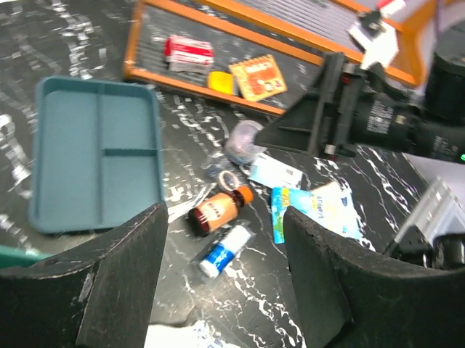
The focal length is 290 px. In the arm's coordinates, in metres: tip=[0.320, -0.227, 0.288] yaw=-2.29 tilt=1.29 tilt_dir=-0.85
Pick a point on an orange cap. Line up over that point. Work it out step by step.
Orange cap: at (244, 190)
Going straight down, the gripper lands at: (143, 260)
Offset right in the image ≈ 0.133 m
Offset up in the image ≈ 0.106 m
Image right, in the arm's axes = (cos(yaw), sin(yaw)) = (cos(-2.29), sin(-2.29)) = (-0.659, -0.752)
Image up, in the arm's axes = (-sin(yaw), cos(yaw)) = (0.752, -0.659)
Move = offset right × image right + offset up × image up = 0.133 × (-0.659, -0.752) + 0.106 × (0.752, -0.659) = (-0.008, -0.170) m
Target = tip + move = (0.320, -0.227) + (-0.008, -0.170) = (0.312, -0.397) m
Length of the move = √((-0.008)² + (-0.170)²) = 0.170 m
Lined up to begin with (within 0.02 m)? 0.170 ≥ 0.02, so no
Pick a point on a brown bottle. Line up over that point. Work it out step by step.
Brown bottle: at (215, 212)
Going straight down, the gripper lands at: (143, 260)
Offset right in the image ≈ 0.083 m
Offset up in the image ≈ 0.065 m
Image right, in the arm's axes = (cos(yaw), sin(yaw)) = (cos(-2.29), sin(-2.29)) = (-0.659, -0.752)
Image up, in the arm's axes = (-sin(yaw), cos(yaw)) = (0.752, -0.659)
Move = offset right × image right + offset up × image up = 0.083 × (-0.659, -0.752) + 0.065 × (0.752, -0.659) = (-0.006, -0.105) m
Target = tip + move = (0.320, -0.227) + (-0.006, -0.105) = (0.314, -0.332) m
Length of the move = √((-0.006)² + (-0.105)²) = 0.105 m
Lined up to begin with (within 0.02 m)? 0.105 ≥ 0.02, so no
